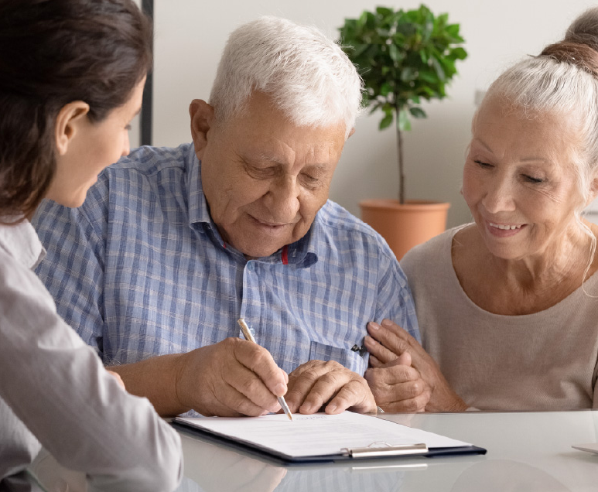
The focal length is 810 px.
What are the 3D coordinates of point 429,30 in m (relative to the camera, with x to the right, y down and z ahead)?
(0.62, -1.02, 3.83)

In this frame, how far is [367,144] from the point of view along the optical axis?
450 cm

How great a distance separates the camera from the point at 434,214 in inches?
158

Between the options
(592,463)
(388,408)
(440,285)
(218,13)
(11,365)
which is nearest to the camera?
(11,365)

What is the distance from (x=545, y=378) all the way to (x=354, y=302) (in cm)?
39

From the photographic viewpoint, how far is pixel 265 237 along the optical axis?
1.43 meters

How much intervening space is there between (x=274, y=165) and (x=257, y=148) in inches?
1.6

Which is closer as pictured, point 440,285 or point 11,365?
point 11,365

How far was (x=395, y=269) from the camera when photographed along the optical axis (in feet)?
5.28

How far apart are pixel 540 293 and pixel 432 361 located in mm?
264

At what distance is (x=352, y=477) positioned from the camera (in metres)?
0.82

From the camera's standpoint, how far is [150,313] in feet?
4.44

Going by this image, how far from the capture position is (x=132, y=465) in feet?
2.27

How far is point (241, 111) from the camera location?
53.5 inches

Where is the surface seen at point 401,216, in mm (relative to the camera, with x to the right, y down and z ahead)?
(503, -146, 3972)

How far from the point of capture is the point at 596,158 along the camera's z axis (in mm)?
1508

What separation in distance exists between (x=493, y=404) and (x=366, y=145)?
3.07 meters

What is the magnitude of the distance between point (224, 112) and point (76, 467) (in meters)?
0.81

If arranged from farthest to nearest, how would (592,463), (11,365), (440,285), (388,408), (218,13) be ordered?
(218,13)
(440,285)
(388,408)
(592,463)
(11,365)

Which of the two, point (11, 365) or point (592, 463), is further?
point (592, 463)

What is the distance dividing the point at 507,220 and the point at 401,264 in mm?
312

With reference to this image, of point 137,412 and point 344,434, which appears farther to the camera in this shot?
point 344,434

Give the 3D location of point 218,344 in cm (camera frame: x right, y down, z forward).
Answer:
(-11, 13, 110)
